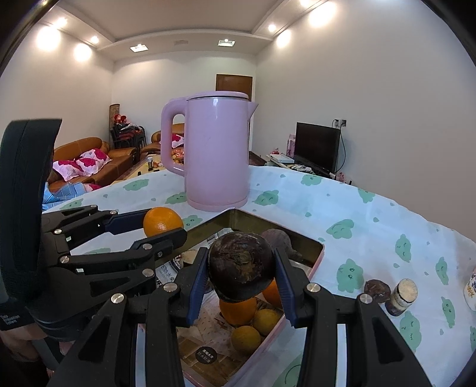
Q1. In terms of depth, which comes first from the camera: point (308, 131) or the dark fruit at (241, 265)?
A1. The dark fruit at (241, 265).

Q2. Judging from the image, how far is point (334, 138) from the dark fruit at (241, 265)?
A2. 177.0 cm.

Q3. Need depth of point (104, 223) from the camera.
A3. 12.9 cm.

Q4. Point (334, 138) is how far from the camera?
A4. 147.8 cm.

